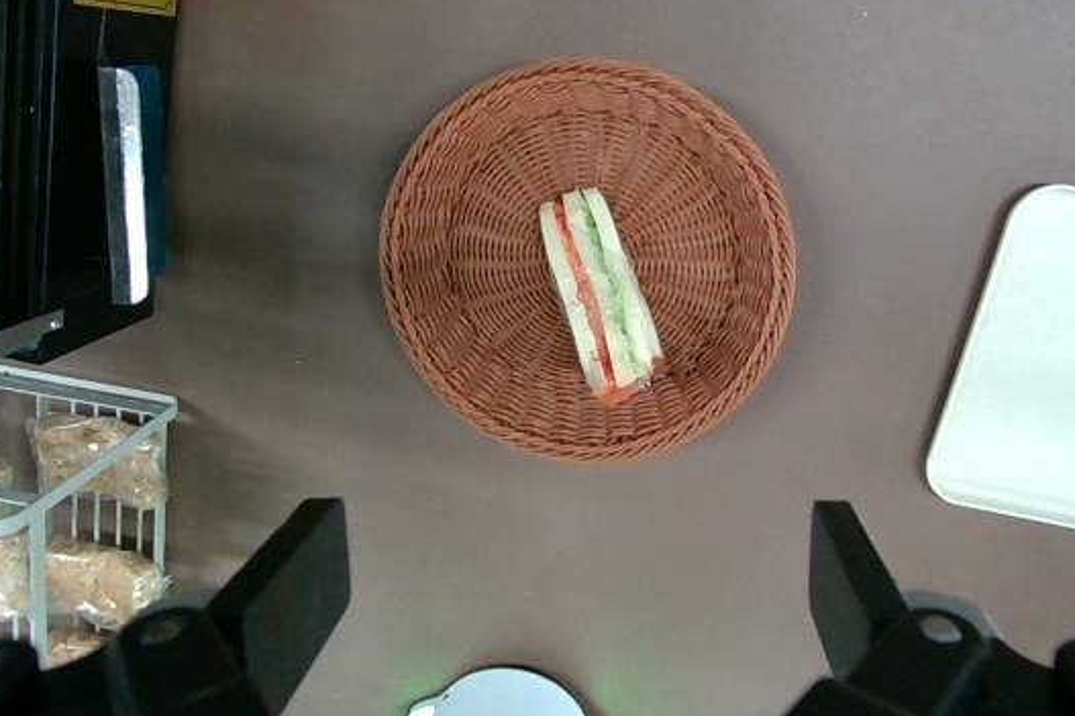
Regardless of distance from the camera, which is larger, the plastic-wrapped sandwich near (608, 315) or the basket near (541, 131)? The basket
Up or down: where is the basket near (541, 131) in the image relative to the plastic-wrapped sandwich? Up
